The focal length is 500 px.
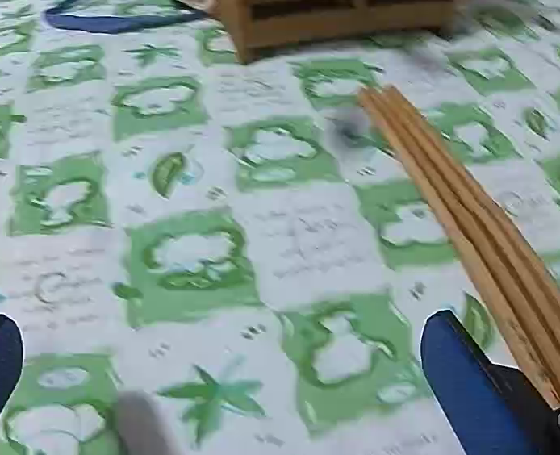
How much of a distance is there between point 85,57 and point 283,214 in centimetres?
15.4

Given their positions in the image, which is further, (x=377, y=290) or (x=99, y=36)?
(x=99, y=36)

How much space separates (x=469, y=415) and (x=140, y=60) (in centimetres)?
23.3

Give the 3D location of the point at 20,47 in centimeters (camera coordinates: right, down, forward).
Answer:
(-15.7, -10.8, 25.8)

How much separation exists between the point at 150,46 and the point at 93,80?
0.042 metres

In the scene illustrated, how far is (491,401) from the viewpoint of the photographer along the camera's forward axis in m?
0.084

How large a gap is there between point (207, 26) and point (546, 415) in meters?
0.269

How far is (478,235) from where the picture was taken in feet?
0.602

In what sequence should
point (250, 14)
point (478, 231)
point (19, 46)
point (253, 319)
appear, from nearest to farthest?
point (253, 319) → point (478, 231) → point (250, 14) → point (19, 46)

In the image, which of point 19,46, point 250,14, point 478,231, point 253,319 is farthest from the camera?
point 19,46

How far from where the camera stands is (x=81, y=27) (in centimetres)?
26.8

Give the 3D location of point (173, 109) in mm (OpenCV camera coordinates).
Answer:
(-50, -55, 225)

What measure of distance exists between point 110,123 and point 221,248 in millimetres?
90

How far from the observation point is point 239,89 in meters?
0.239

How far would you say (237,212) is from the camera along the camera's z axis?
0.620 feet

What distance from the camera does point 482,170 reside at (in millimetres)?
211

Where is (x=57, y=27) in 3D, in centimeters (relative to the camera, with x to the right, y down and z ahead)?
(-13.7, -12.4, 26.8)

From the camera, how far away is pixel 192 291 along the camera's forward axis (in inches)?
6.53

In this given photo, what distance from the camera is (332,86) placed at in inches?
9.60

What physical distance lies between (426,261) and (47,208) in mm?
149

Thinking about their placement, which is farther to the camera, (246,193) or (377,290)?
(246,193)

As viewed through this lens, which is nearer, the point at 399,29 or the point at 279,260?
the point at 279,260

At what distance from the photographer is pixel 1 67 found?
24.5cm
